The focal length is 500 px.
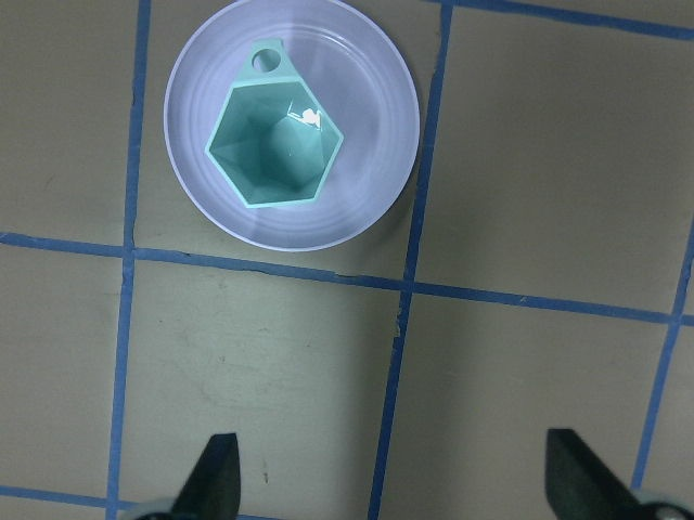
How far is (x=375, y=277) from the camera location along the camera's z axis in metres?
0.438

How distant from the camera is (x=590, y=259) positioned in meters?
0.438

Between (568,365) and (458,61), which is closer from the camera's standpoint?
(458,61)

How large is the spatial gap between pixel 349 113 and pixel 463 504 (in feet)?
1.214

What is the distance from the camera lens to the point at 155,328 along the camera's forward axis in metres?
0.443

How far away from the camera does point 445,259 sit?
43.6cm

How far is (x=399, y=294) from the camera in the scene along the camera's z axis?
0.441 meters

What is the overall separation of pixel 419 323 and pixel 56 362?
32.3 cm

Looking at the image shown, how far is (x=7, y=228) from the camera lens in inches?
16.84

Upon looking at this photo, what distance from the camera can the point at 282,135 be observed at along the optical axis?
414 mm

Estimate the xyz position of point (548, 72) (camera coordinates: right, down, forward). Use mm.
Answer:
(163, -157, 414)

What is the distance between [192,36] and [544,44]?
28.1 cm

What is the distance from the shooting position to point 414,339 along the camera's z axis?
44.7 cm

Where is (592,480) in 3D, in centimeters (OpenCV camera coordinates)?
(5.6, 5.1, 11.7)

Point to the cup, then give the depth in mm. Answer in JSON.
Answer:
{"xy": [277, 146], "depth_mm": 416}

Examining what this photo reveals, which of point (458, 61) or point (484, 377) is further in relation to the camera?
point (484, 377)

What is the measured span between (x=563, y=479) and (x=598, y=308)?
1.151ft
